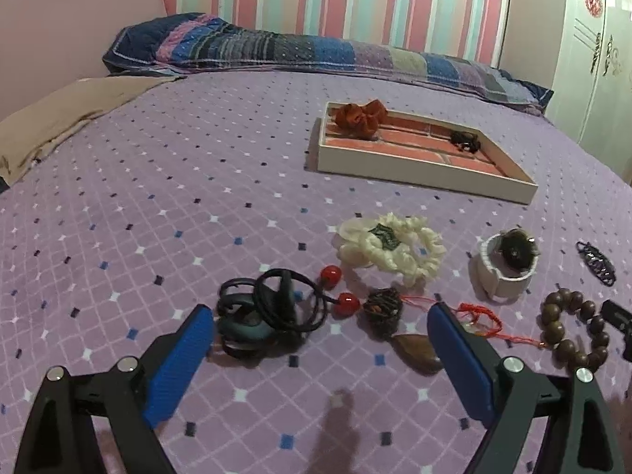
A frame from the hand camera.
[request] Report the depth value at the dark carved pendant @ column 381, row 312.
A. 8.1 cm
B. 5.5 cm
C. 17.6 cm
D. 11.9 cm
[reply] C
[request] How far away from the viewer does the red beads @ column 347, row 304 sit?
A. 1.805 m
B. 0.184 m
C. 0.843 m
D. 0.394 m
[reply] B
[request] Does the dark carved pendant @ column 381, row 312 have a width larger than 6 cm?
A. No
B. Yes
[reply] A
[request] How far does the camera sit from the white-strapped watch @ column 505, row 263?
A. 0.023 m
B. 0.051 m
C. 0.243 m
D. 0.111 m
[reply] C
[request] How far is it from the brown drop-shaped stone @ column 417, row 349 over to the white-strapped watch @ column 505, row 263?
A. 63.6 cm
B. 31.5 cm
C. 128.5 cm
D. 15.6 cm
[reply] D
